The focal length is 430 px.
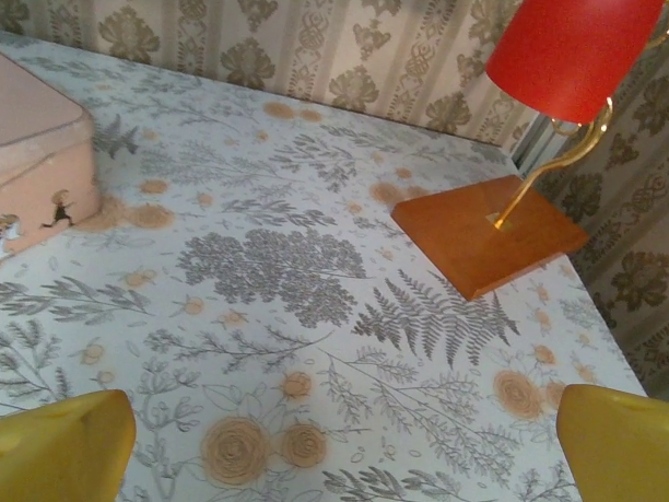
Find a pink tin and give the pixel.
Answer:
(32, 162)

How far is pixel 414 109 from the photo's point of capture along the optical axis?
0.597 m

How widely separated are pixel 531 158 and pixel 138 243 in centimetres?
54.5

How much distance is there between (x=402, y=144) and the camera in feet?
1.823

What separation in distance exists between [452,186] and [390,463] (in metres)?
0.346

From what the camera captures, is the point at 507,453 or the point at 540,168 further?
the point at 540,168

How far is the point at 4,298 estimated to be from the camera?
10.85 inches

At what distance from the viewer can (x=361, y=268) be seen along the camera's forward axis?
1.243 ft

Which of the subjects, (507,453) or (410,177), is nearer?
(507,453)

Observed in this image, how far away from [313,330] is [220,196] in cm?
16.0

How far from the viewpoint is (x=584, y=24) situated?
0.787 ft

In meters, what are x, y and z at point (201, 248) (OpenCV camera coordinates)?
(-0.107, -0.002, 0.347)

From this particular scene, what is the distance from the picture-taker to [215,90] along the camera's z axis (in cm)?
52.5

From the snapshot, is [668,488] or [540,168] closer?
[668,488]

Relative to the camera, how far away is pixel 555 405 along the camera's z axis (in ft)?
1.088

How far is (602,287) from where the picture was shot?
49.2 centimetres

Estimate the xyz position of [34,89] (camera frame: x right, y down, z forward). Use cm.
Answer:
(-20.6, -11.1, 29.2)

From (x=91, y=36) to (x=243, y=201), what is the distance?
314 mm

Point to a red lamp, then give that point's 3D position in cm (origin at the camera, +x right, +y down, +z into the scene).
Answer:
[573, 42], at (14.1, -12.3, 24.5)
